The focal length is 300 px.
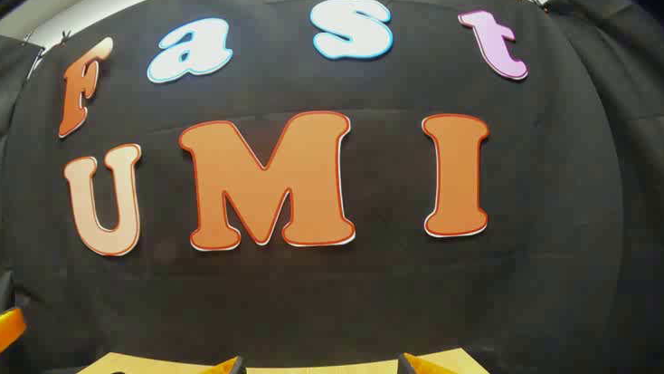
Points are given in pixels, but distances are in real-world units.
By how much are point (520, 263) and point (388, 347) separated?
45.9 cm

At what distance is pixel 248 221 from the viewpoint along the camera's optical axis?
23.05 inches

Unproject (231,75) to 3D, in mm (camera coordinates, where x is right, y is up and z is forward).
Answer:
(-231, 312, 621)

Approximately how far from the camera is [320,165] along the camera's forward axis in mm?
606

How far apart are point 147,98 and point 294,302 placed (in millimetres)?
683

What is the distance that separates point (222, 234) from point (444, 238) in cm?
51.0

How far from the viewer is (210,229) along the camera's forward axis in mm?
576

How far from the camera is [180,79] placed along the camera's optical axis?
24.06 inches

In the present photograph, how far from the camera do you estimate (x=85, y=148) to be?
56.6cm

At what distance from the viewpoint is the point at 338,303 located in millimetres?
615

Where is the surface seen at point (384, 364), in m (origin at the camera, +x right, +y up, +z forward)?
(0.152, -0.526, 0.626)

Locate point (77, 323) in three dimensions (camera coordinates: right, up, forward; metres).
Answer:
(-0.756, -0.411, 0.509)

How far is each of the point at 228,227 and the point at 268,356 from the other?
15.15 inches

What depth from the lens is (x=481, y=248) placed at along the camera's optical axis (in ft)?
2.155

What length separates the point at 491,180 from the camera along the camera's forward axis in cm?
66.3

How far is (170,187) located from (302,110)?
0.352 m

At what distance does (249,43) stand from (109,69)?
429 mm

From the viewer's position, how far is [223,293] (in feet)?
1.912
